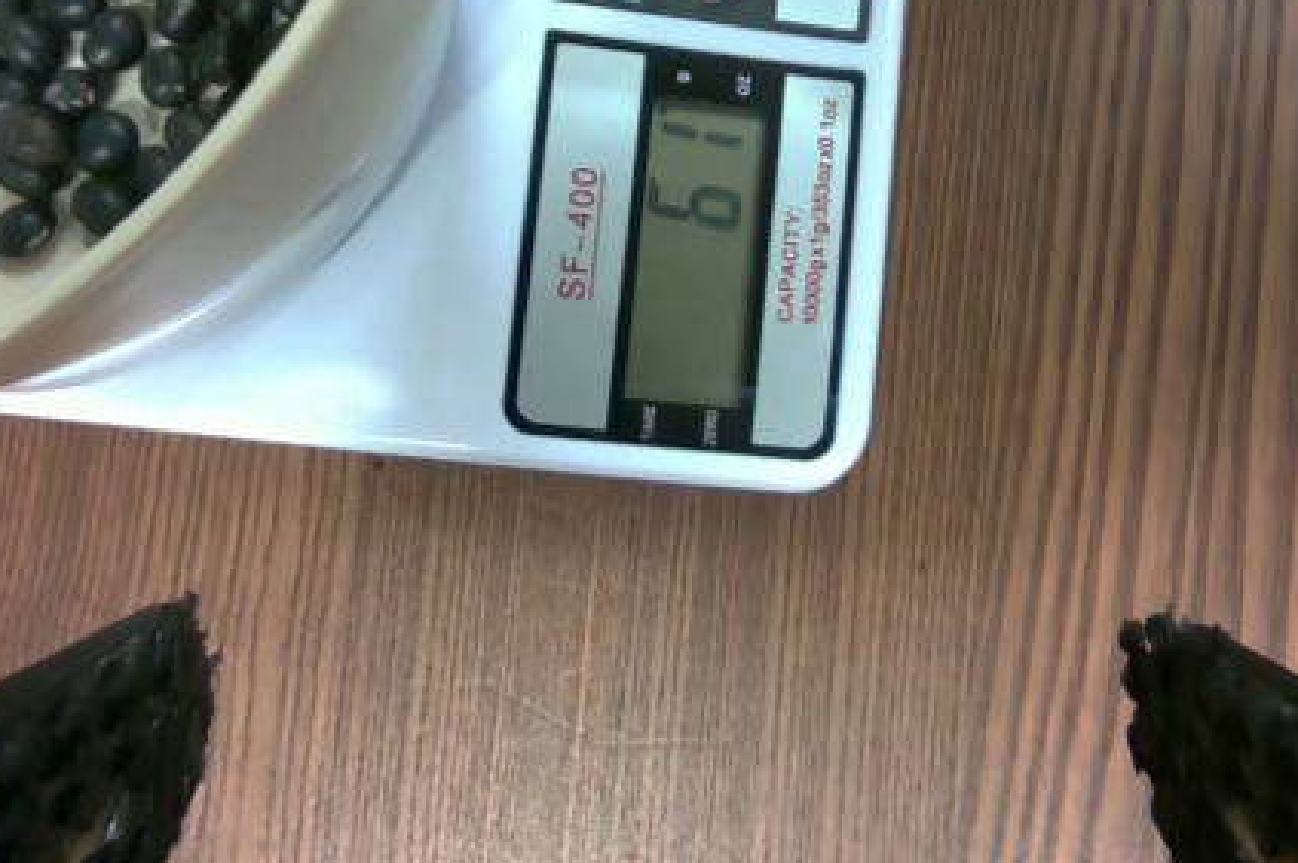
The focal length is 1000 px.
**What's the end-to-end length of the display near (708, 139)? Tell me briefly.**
I make the display near (708, 139) about 5.0 centimeters.

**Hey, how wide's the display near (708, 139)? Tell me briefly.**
Close to 2.0 centimeters.

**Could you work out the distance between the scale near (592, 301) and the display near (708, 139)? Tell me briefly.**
It's about 3.4 centimeters.

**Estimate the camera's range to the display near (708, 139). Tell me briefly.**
The display near (708, 139) sits about 16.8 centimeters away.

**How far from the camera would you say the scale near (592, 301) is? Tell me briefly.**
Close to 16.5 centimeters.

